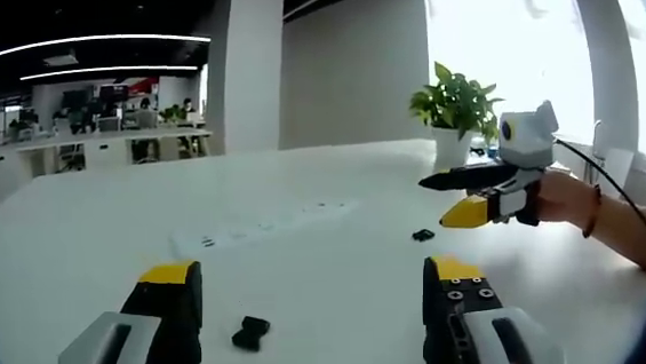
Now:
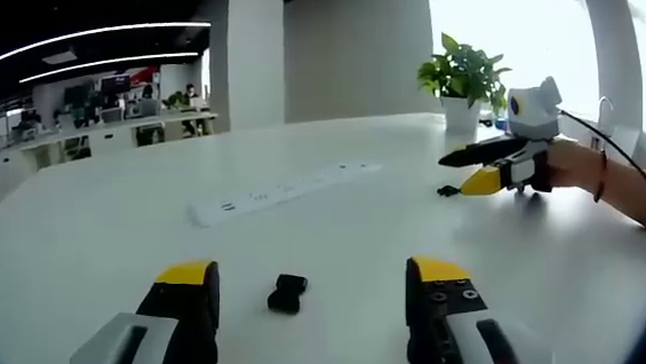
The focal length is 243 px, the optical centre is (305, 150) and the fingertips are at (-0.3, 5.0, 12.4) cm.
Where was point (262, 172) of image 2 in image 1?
[247, 205]
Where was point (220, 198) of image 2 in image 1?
[203, 230]
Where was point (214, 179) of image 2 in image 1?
[201, 206]
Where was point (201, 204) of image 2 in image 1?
[183, 237]
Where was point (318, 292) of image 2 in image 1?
[283, 333]
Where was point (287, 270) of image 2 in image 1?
[255, 310]
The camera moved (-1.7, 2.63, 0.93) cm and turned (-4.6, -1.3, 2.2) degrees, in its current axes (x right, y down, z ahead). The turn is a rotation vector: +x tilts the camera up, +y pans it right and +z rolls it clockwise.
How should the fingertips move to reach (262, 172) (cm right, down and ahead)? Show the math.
Same point in image 1: (247, 205)
Lens distortion: too large to triangulate
Estimated depth ≈ 38.0 cm
Right of the camera ≈ -6.9 cm
Down from the camera ≈ 3.4 cm
Offset = (right, down, depth) - fingertips = (-6.9, 3.4, 38.0) - (-0.3, 5.0, 12.4) = (-6.6, -1.6, 25.6) cm
Between the fingers? no
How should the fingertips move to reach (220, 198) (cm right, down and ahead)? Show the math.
Same point in image 1: (203, 230)
Lens distortion: too large to triangulate
Estimated depth ≈ 28.0 cm
Right of the camera ≈ -10.5 cm
Down from the camera ≈ 5.9 cm
Offset = (right, down, depth) - fingertips = (-10.5, 5.9, 28.0) - (-0.3, 5.0, 12.4) = (-10.2, 0.9, 15.6) cm
Between the fingers? no
